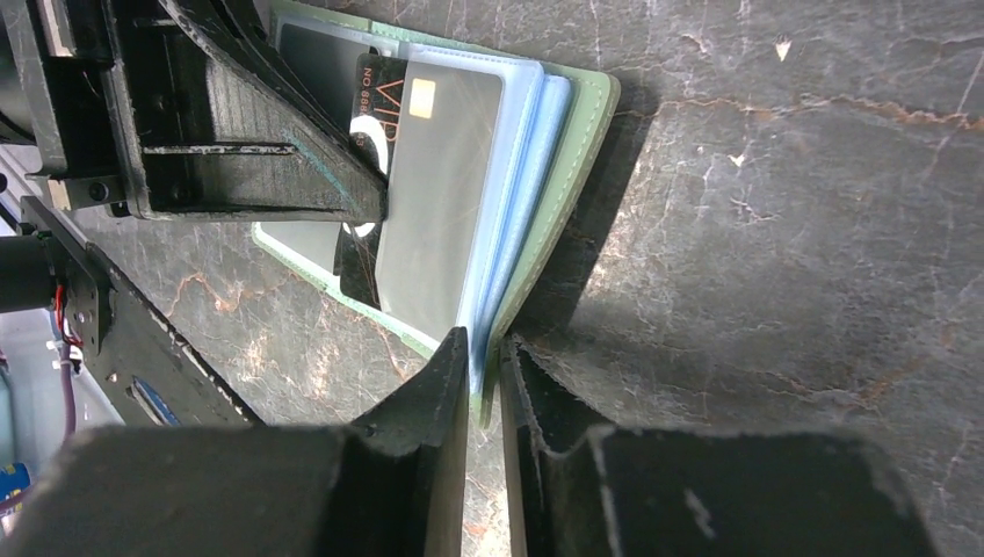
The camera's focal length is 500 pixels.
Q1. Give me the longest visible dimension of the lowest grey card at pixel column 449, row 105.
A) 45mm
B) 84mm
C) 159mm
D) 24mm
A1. B

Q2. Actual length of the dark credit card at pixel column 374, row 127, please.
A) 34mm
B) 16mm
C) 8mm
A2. A

